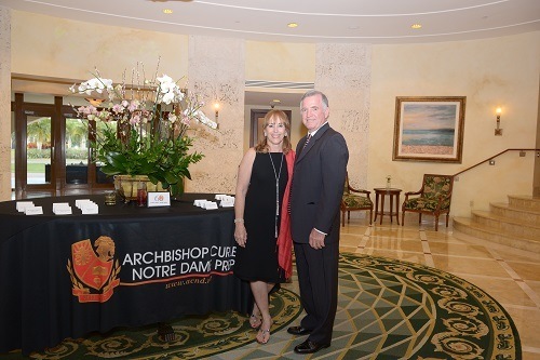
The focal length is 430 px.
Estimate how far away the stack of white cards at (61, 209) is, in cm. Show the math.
Edge pixels: (52, 208), (71, 208)
True span ≈ 12.5 cm
Span in the image = 71 - 52 = 19 px
Depth = focal length · true span / span in the image = 430 · 12.5 / 19 = 282.9 cm
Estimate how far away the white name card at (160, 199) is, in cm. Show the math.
Edge pixels: (146, 200), (170, 199)
True span ≈ 17.6 cm
Span in the image = √((170 - 146)² + (200 - 199)²) = 24 px
Depth = focal length · true span / span in the image = 430 · 17.6 / 24 = 315.3 cm
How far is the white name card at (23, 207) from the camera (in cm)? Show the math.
Edge pixels: (15, 206), (33, 205)
True span ≈ 12.2 cm
Span in the image = √((33 - 15)² + (206 - 205)²) = 18 px
Depth = focal length · true span / span in the image = 430 · 12.2 / 18 = 291.4 cm
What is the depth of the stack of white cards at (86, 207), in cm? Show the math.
Edge pixels: (75, 205), (98, 205)
True span ≈ 15.4 cm
Span in the image = 98 - 75 = 23 px
Depth = focal length · true span / span in the image = 430 · 15.4 / 23 = 287.9 cm
